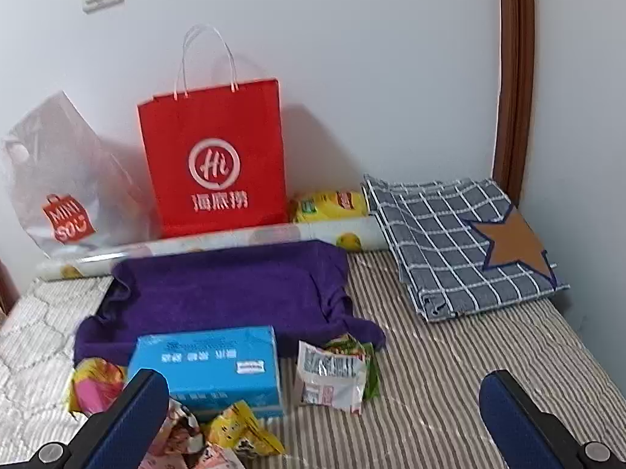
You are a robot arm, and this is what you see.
[request] Suppose the left side of the image were blacked out. Would the part of the blue box at [218, 368] be hidden?
[reply] yes
[request] Which side should I shove the blue box at [218, 368] from, left or right, so it slides out of the frame across the more distant side edge?
[reply] left
